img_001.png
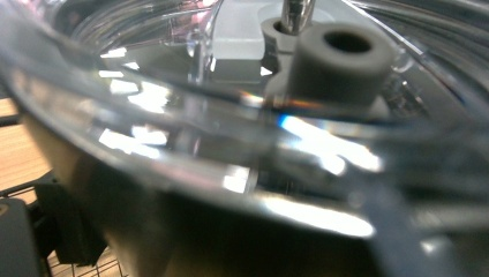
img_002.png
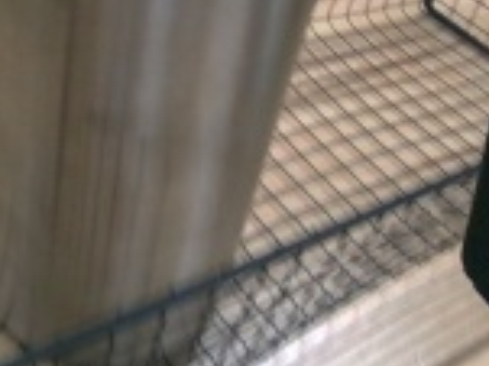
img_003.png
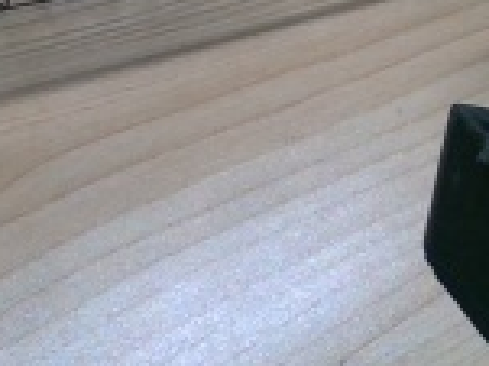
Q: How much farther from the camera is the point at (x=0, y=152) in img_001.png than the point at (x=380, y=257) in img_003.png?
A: 3.6 cm
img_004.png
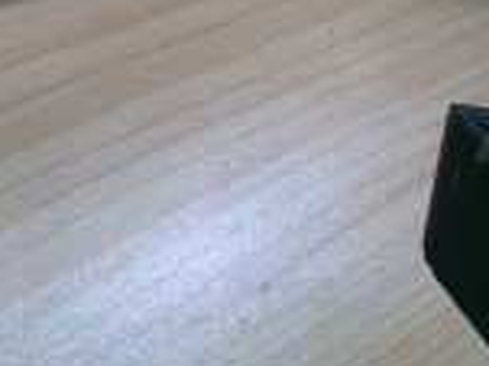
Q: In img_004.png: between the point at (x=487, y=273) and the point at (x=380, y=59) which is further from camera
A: the point at (x=380, y=59)
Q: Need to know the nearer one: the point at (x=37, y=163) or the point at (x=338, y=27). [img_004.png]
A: the point at (x=37, y=163)
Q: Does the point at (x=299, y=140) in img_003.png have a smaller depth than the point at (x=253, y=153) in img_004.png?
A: no
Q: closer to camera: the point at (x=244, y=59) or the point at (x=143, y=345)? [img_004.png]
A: the point at (x=143, y=345)
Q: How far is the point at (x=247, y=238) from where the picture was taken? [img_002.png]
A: 27.3 cm
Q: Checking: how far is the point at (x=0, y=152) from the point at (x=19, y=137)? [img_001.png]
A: 1.7 cm
